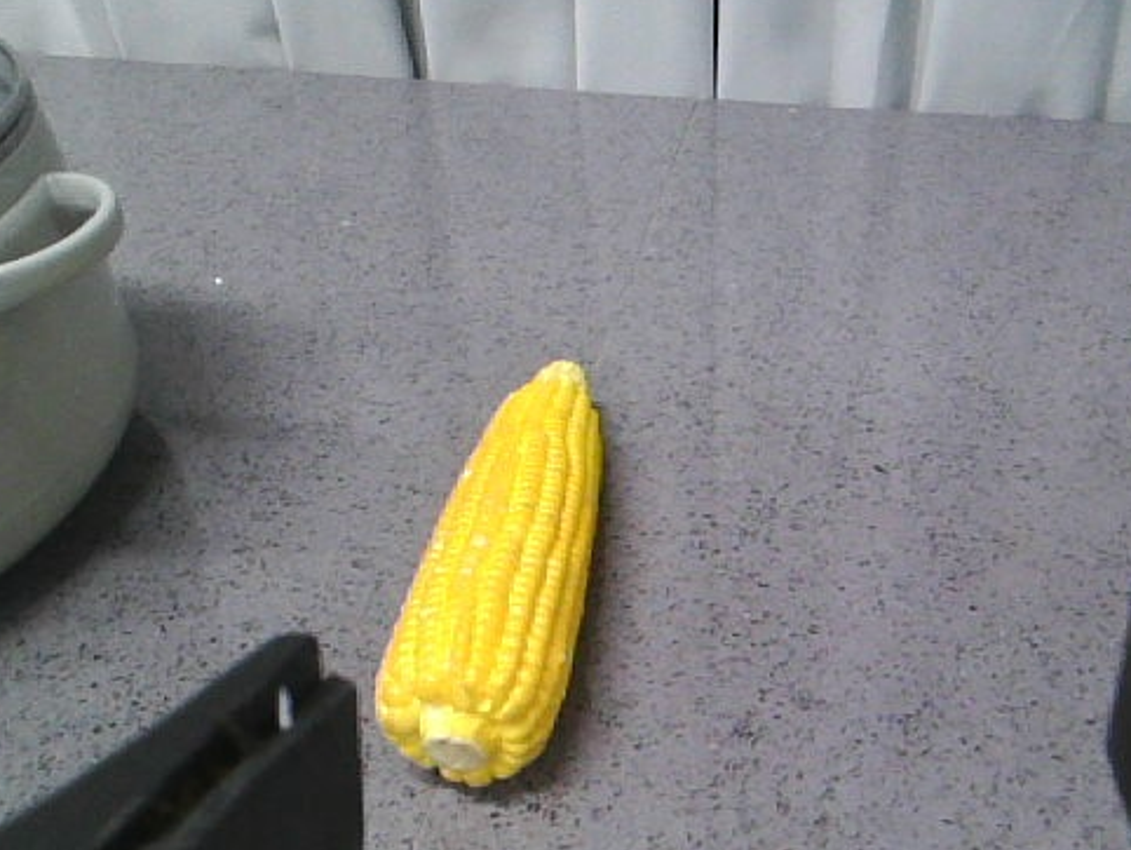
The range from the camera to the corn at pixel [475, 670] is 30 cm.
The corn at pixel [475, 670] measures 5 cm across.
